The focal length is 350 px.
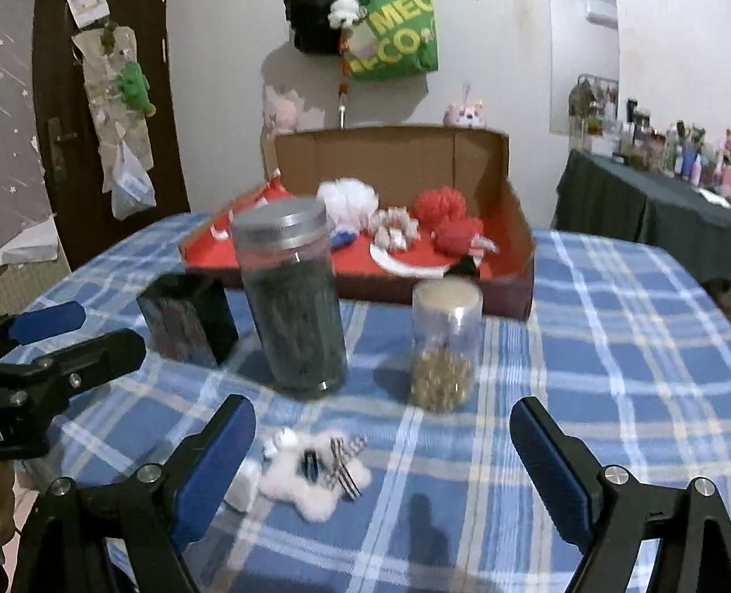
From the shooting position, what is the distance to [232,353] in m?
0.28

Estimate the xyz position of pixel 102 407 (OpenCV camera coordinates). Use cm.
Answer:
(-22.0, 9.0, 22.2)

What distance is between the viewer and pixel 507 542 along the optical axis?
0.439 feet

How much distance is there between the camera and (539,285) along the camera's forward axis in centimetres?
33.5

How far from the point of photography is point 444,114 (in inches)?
47.45

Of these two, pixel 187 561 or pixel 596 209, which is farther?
pixel 596 209

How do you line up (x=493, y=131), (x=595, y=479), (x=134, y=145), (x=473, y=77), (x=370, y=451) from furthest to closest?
(x=134, y=145)
(x=473, y=77)
(x=493, y=131)
(x=370, y=451)
(x=595, y=479)

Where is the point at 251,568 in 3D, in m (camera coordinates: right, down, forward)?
(-0.059, 0.135, 0.131)

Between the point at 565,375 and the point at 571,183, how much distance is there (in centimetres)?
118.3

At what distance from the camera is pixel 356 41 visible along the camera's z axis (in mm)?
979

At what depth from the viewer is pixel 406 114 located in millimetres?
1245

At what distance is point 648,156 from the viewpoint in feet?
2.79

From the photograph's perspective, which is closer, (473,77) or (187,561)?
(187,561)

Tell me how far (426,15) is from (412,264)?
1.03 metres

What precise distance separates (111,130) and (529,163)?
171.7 centimetres

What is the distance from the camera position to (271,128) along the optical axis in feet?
4.29

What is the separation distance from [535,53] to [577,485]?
143.9 cm

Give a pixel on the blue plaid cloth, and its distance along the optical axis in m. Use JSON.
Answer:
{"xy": [612, 340], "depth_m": 0.253}
